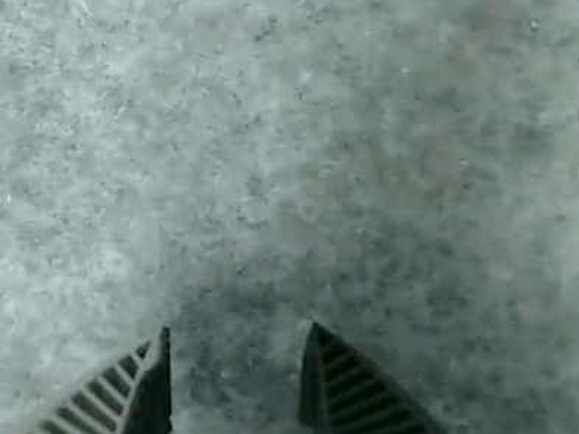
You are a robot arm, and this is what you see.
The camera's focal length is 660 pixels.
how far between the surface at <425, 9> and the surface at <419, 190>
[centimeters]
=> 4.1
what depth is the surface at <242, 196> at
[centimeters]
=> 14.2
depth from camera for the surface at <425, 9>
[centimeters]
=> 15.2
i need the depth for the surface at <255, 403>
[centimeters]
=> 13.6
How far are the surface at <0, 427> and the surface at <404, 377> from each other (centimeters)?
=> 8.3
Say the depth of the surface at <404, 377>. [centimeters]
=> 14.0
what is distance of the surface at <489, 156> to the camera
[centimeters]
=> 14.8
